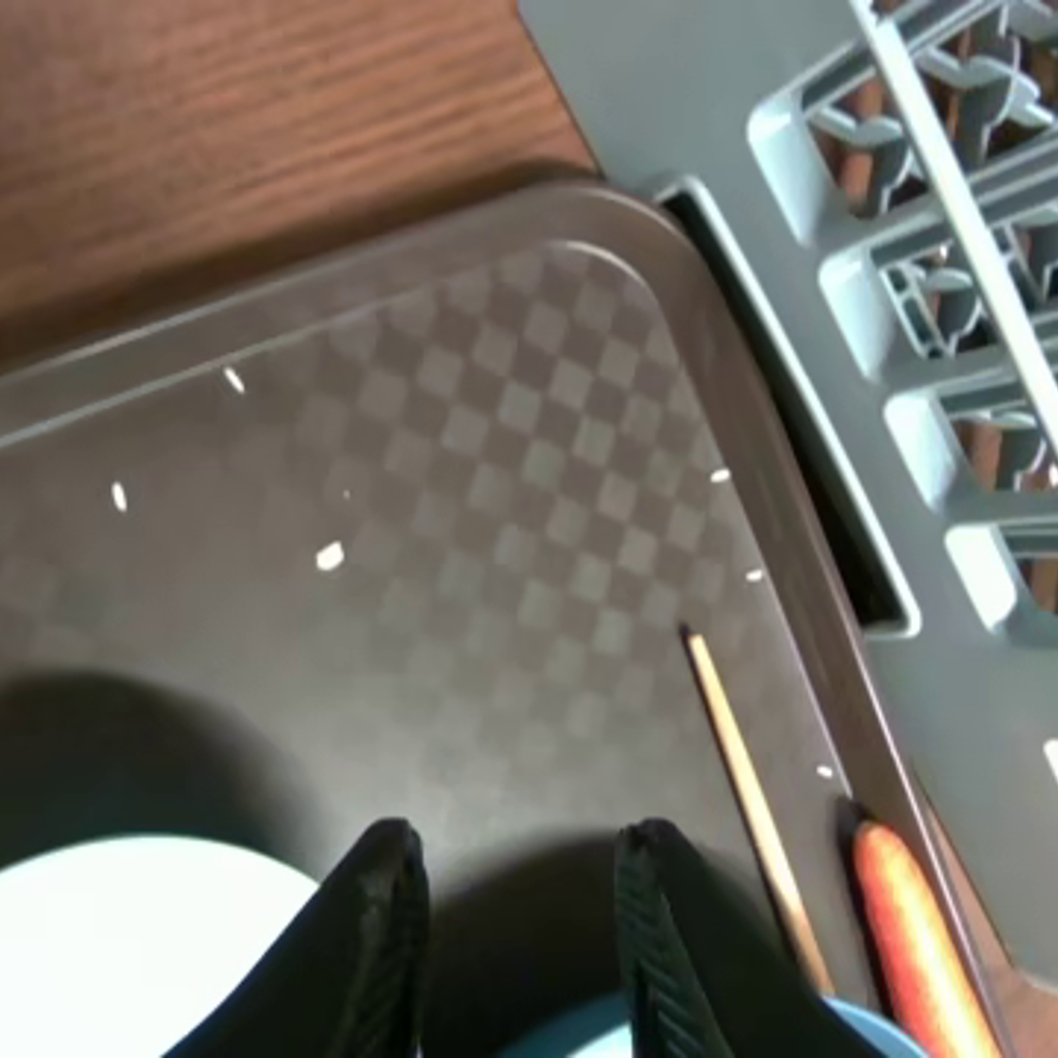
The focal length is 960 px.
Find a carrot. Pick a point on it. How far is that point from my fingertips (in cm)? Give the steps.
Where the fingertips would meet: pixel (515, 868), depth ≈ 9.5 cm
Carrot: pixel (933, 997), depth ≈ 29.7 cm
Ahead = object depth - fingertip depth = 29.7 - 9.5 = 20.2 cm
Right of the fingertips ≈ 12.9 cm
Down from the fingertips ≈ 11.3 cm
Distance = √(ahead² + right² + down²) = √(20.2² + 12.9² + 11.3²) = 26.5 cm
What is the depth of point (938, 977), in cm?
29.7
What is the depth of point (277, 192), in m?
0.249
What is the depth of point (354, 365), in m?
0.252
